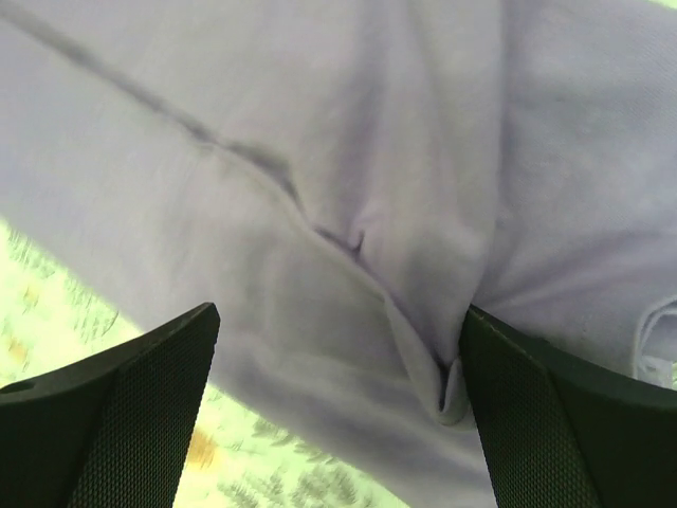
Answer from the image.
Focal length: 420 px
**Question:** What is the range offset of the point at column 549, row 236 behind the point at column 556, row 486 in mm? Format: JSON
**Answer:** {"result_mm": 47}

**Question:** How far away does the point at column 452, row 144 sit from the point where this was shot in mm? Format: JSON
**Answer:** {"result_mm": 131}

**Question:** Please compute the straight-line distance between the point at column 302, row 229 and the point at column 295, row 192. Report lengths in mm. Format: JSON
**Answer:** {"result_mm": 14}

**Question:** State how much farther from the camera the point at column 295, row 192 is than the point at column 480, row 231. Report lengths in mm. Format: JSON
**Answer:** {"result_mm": 20}

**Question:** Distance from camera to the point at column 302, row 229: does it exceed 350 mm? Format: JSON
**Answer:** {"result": false}

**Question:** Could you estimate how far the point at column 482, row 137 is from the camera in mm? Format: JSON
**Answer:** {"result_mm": 127}

